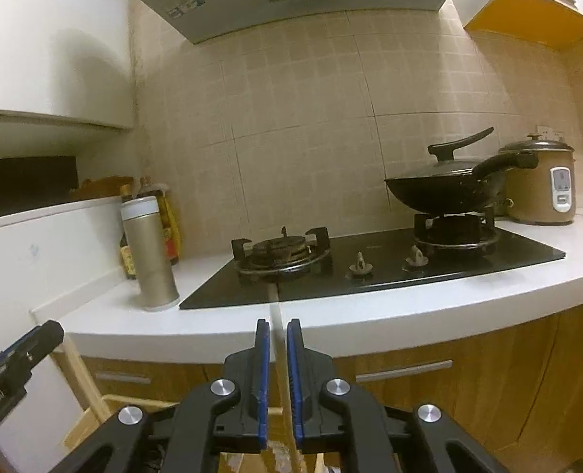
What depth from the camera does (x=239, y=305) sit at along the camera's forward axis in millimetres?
451

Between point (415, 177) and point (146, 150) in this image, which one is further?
point (146, 150)

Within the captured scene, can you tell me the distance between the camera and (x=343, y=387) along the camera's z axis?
0.242ft

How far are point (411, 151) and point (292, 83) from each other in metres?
0.432

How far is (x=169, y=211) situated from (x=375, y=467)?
3.149ft

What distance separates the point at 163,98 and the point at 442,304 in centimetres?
104.4

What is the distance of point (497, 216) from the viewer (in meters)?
0.790

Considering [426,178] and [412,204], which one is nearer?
[426,178]

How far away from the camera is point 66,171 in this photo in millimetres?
911

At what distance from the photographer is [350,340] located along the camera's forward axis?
0.348 meters

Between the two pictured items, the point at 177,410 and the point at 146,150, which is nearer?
the point at 177,410

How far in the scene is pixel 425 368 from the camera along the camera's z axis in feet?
1.151

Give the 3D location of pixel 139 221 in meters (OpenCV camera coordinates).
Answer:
(-0.262, -0.030, 0.461)

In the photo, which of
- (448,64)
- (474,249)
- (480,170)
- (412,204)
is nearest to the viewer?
(480,170)

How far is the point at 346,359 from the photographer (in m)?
0.361

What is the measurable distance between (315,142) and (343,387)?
88.1 cm

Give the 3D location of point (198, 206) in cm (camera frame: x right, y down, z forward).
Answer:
(-31.5, -10.5, 96.2)

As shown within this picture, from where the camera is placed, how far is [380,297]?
0.399 m

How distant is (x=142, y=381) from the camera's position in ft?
1.348

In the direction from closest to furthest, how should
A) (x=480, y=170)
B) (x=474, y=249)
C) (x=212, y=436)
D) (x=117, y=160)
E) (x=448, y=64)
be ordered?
(x=212, y=436) < (x=480, y=170) < (x=474, y=249) < (x=448, y=64) < (x=117, y=160)

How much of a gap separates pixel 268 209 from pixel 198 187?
0.822ft

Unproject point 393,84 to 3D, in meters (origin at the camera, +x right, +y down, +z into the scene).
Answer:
(0.328, -0.494, 0.820)

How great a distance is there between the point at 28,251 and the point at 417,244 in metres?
0.868
